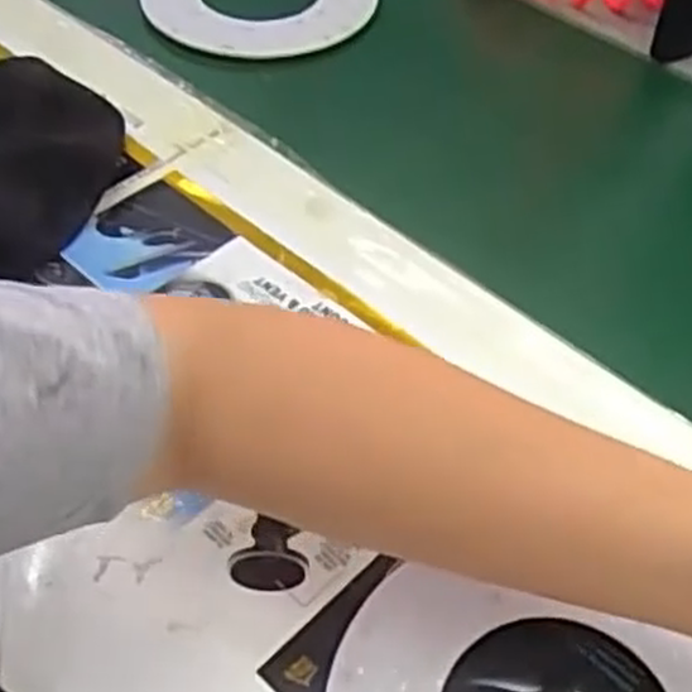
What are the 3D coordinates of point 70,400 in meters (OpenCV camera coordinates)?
(-0.091, 0.018, 0.325)

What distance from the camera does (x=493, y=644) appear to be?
44.4cm

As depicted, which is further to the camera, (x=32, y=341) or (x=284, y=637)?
(x=284, y=637)

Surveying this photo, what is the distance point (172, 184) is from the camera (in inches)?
25.93

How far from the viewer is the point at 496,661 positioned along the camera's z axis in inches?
17.34

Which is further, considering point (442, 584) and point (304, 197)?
point (304, 197)

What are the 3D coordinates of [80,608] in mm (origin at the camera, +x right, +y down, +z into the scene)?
(-122, 120, 455)

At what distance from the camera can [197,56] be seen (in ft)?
2.584

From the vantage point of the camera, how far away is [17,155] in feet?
1.925

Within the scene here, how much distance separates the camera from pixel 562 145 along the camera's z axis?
772mm

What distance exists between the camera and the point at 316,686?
43.4 cm

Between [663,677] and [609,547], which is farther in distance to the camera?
[663,677]

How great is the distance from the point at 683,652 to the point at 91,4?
0.705 metres

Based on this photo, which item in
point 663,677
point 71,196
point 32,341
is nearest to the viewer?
point 32,341

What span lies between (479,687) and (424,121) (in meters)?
0.488

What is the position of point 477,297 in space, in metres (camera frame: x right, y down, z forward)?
(0.079, -0.029, 0.584)

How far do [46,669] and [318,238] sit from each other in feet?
0.994

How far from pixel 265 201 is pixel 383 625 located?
307 millimetres

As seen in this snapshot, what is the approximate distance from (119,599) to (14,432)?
0.570 ft

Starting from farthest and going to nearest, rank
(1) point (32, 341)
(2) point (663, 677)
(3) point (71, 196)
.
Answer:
(3) point (71, 196) → (2) point (663, 677) → (1) point (32, 341)

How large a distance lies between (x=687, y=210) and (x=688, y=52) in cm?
13.7

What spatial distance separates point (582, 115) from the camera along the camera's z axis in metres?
0.775

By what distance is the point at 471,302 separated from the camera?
1.920 feet
